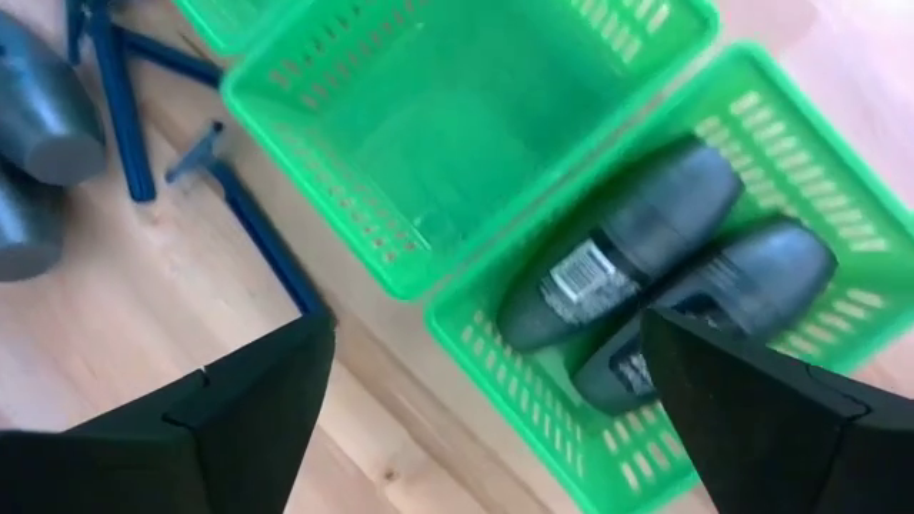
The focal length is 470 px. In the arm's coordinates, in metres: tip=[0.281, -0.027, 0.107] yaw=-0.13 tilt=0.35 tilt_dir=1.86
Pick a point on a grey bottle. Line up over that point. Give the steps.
Grey bottle: pixel (52, 133)
Where the gripper would land: (513, 290)
Error right in the picture ≈ -0.202 m
Error up in the picture ≈ 0.069 m
Picture right, in the arm's axes = (cos(yaw), sin(yaw)) = (cos(-0.13), sin(-0.13)) = (0.992, -0.130)
Picture up, in the arm's axes = (-sin(yaw), cos(yaw)) = (0.130, 0.992)
Move = error right × picture right + error up × picture up = -0.202 × (0.992, -0.130) + 0.069 × (0.130, 0.992) = (-0.191, 0.095) m
New position = tip + move = (0.281, -0.027) + (-0.191, 0.095) = (0.090, 0.068) m
Distance to move = √((-0.191)² + 0.095²) = 0.213 m
Lined up before the move (within 0.02 m)? 0.213 ≥ 0.02, so no
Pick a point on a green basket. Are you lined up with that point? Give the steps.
Green basket: pixel (426, 106)
Where the gripper would land: (513, 290)
Error right in the picture ≈ -0.043 m
Error up in the picture ≈ 0.086 m
Picture right, in the arm's axes = (cos(yaw), sin(yaw)) = (cos(-0.13), sin(-0.13)) = (0.992, -0.130)
Picture up, in the arm's axes = (-sin(yaw), cos(yaw)) = (0.130, 0.992)
Move = error right × picture right + error up × picture up = -0.043 × (0.992, -0.130) + 0.086 × (0.130, 0.992) = (-0.031, 0.091) m
New position = tip + move = (0.281, -0.027) + (-0.031, 0.091) = (0.250, 0.064) m
Distance to move = √((-0.031)² + 0.091²) = 0.096 m
Lined up (within 0.02 m)? 0.096 ≥ 0.02, so no
